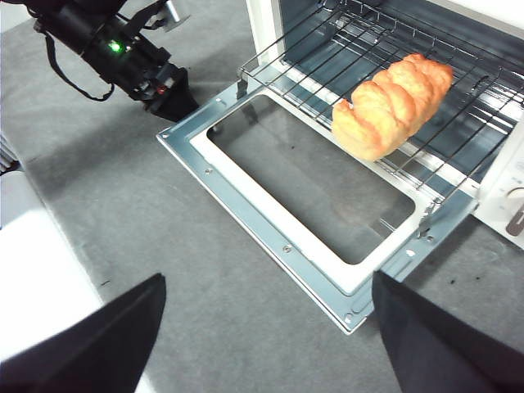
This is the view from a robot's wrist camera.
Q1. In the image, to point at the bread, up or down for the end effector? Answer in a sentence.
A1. Head up to aim at the bread.

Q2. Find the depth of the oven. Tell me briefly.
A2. Close to 0.383 meters.

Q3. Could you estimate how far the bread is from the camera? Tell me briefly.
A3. Roughly 0.289 meters from the viewpoint.

